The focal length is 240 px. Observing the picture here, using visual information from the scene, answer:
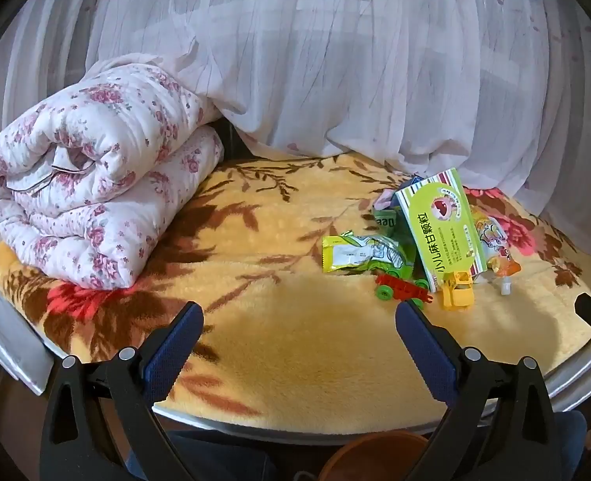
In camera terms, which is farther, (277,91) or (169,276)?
(277,91)

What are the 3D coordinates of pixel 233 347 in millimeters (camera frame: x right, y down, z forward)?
(-58, 100, 205)

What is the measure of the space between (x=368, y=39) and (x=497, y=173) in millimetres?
577

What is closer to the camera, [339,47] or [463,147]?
[339,47]

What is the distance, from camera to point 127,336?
20.0 centimetres

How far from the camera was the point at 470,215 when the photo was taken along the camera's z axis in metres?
0.24

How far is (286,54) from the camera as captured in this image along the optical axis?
1.543 ft

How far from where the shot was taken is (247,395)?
0.17 m

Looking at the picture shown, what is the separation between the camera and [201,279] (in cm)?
29.0

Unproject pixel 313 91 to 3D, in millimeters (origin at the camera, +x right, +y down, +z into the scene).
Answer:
(44, -371, 519)

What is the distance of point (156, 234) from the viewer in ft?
1.09

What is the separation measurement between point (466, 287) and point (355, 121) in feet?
1.73

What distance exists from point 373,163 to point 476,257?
18.97 inches

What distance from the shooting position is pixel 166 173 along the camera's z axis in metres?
0.38

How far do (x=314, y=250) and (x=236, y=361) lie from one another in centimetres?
21.2

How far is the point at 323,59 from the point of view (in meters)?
0.46

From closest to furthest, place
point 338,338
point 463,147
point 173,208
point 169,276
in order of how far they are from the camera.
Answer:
point 338,338
point 169,276
point 173,208
point 463,147
